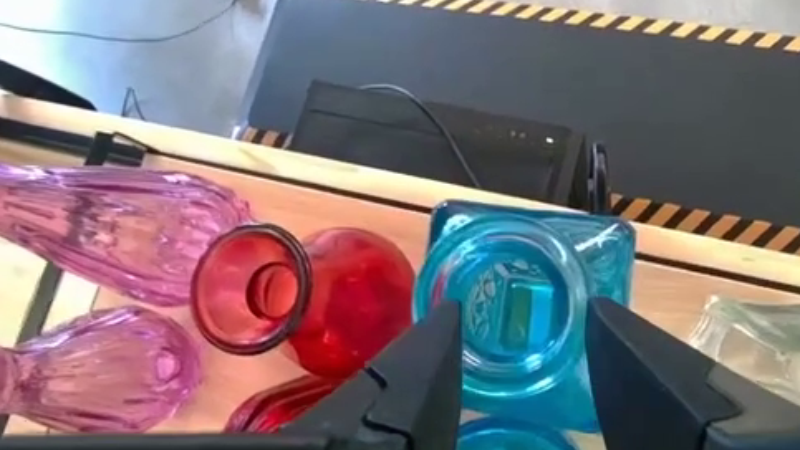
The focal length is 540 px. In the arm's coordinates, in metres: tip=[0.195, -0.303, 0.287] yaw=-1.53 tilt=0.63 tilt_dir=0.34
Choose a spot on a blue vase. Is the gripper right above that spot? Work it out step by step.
Blue vase: at (512, 303)
Going straight down, the gripper lands at: (539, 326)
Gap right in the picture ≈ -0.007 m
Gap up in the picture ≈ 0.006 m
Picture right, in the arm's axes = (cos(yaw), sin(yaw)) = (cos(-1.53), sin(-1.53)) = (0.041, -0.999)
Picture up, in the arm's axes = (-sin(yaw), cos(yaw)) = (0.999, 0.041)
Move = gap right × picture right + gap up × picture up = -0.007 × (0.041, -0.999) + 0.006 × (0.999, 0.041) = (0.006, 0.007) m
Target = tip + move = (0.195, -0.303) + (0.006, 0.007) = (0.201, -0.296) m
Distance to move = √(0.006² + 0.007²) = 0.009 m
Lined up (within 0.02 m)? 0.009 < 0.02, so yes
